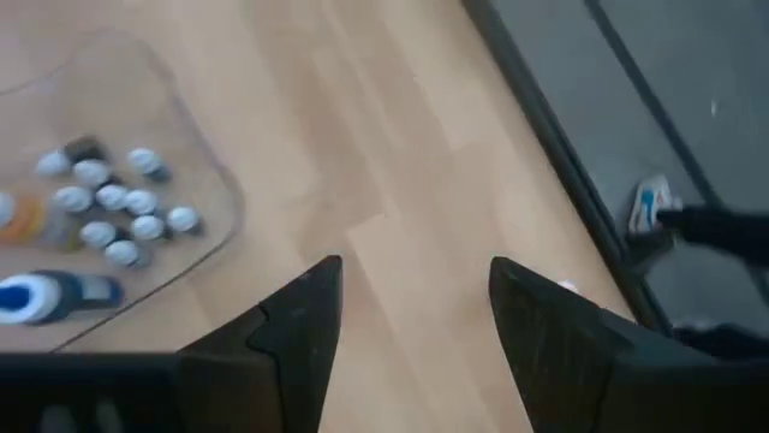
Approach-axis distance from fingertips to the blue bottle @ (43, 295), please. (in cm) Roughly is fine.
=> Moving straight along its axis, the tool tip reaches the level of the blue bottle @ (43, 295) after 9cm.
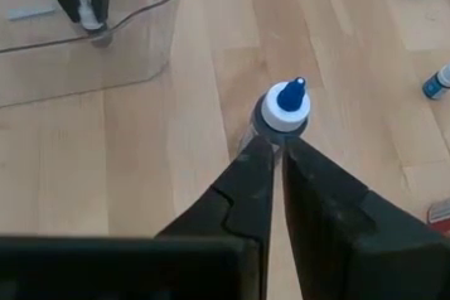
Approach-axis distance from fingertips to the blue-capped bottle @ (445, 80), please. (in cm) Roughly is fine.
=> Moving straight along its axis, the tool tip reaches the level of the blue-capped bottle @ (445, 80) after 23cm.
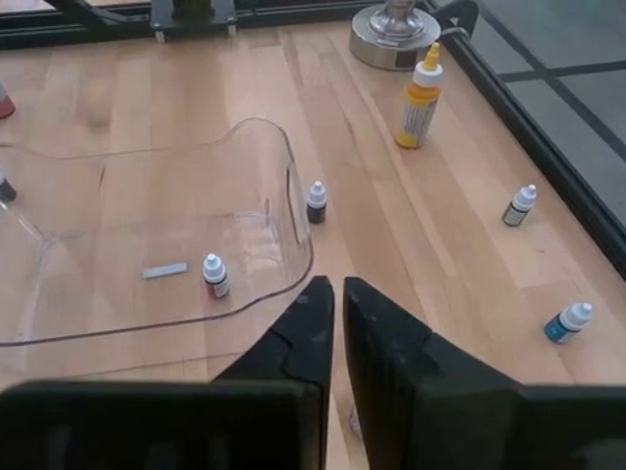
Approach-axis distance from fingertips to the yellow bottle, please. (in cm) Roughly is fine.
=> Moving straight along its axis, the tool tip reaches the level of the yellow bottle after 36cm.
